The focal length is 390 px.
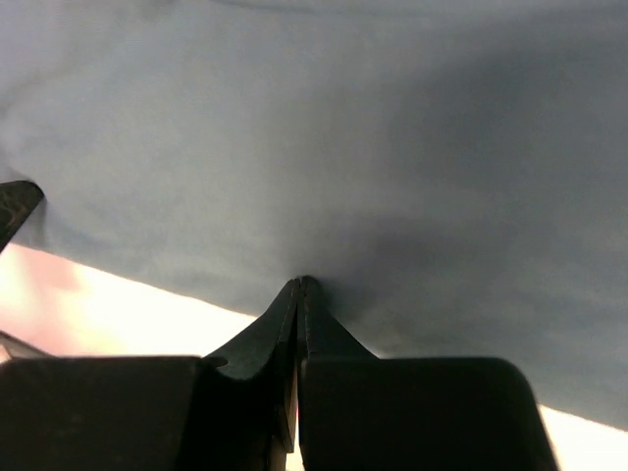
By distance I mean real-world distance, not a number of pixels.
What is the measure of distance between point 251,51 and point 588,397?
0.142m

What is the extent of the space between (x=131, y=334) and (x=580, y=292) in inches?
9.41

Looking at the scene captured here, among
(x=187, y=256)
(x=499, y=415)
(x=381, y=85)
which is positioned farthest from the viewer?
(x=187, y=256)

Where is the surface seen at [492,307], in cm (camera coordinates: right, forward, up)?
(5.2, 11.5, -2.1)

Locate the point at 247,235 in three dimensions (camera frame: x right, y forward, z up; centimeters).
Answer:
(-2.6, 14.7, 0.1)

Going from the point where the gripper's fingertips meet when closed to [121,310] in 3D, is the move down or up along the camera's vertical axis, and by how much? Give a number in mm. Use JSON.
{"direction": "down", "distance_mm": 25}

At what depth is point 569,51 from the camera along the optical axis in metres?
0.076

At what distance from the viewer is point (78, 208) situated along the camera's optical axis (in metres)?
0.202

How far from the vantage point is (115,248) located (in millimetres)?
204

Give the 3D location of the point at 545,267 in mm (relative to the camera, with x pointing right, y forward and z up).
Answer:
(60, 100, -8)

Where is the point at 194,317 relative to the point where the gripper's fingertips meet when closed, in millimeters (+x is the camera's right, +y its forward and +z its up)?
(-56, 48, -21)

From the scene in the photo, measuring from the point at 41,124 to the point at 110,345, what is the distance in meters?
0.158

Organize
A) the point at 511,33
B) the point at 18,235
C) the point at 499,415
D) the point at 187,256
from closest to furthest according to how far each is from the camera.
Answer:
1. the point at 499,415
2. the point at 511,33
3. the point at 187,256
4. the point at 18,235

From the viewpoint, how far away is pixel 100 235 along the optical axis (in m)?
0.205

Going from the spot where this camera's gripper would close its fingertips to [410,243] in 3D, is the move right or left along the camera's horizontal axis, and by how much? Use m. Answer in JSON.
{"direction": "right", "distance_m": 0.034}

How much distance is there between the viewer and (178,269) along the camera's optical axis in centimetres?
18.3

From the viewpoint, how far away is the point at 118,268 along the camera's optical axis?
0.212 meters

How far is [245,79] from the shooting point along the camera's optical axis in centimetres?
11.8

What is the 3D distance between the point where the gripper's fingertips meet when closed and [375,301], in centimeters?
2.9

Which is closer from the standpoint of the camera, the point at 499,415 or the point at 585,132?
the point at 499,415

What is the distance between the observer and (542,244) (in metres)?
0.098

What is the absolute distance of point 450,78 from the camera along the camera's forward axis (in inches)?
3.57

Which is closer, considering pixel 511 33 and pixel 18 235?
pixel 511 33

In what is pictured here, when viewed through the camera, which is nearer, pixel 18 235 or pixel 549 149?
pixel 549 149

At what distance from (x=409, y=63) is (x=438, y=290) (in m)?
0.067

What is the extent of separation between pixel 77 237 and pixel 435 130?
20.7cm

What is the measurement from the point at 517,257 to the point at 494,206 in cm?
1.6
